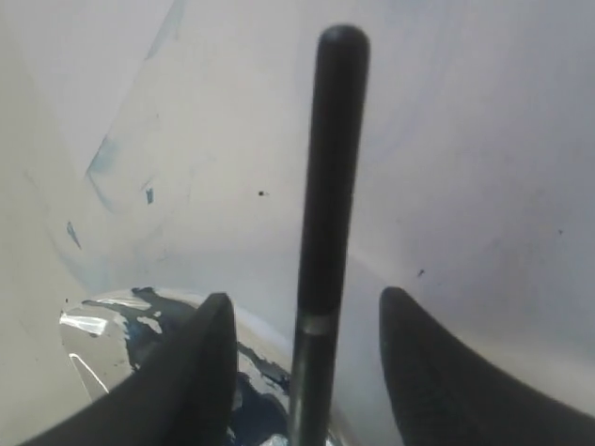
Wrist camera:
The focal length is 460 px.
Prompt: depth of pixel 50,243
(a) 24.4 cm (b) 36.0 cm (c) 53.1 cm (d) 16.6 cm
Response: b

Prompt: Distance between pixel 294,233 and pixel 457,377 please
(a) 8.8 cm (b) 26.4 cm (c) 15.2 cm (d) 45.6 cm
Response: a

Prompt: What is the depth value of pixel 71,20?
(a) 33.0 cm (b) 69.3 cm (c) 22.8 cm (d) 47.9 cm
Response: c

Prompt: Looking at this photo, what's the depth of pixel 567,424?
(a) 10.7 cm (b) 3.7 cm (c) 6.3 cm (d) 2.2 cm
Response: c

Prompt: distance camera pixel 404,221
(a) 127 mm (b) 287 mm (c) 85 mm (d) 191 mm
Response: a

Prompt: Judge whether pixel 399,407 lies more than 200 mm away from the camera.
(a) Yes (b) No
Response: b

